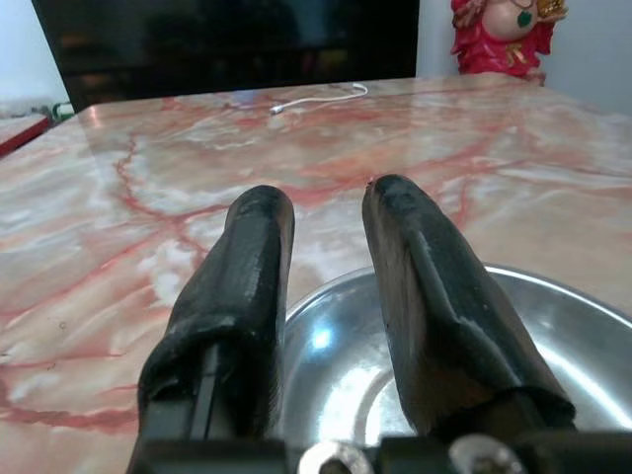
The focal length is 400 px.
point (82, 331) depth (from camera):
25.2 cm
point-to-point distance point (605, 313)–point (154, 431):
20.0 cm
lens-to-point (615, 324) distance:
17.9 cm
point (358, 411)/point (328, 151) closer to camera:
point (358, 411)
depth reading for point (154, 431):
6.2 cm
viewer distance to point (605, 313):
18.3 cm
viewer distance to point (355, 411):
18.5 cm
